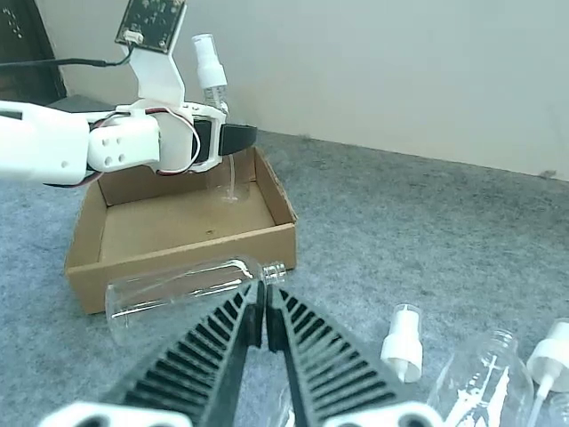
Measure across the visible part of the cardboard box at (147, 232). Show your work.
True size: about 15.6 cm
Endpoints: (68, 250), (288, 201)
Apparent size = sqrt((288 - 68)^2 + (250 - 201)^2) = 225 px
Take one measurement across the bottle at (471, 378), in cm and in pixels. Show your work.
True size: about 5.0 cm
Endpoints: (438, 378), (530, 378)
Apparent size = 530 - 438 = 92 px
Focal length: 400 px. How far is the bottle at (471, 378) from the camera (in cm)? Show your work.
Distance = focal length * true size / apparent size = 400 * 5.0 / 92 = 21.7 cm
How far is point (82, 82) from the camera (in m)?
0.66
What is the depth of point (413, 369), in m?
0.21
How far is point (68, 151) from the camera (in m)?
0.20
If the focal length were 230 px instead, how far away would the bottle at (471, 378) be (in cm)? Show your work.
Distance = focal length * true size / apparent size = 230 * 5.0 / 92 = 12.5 cm
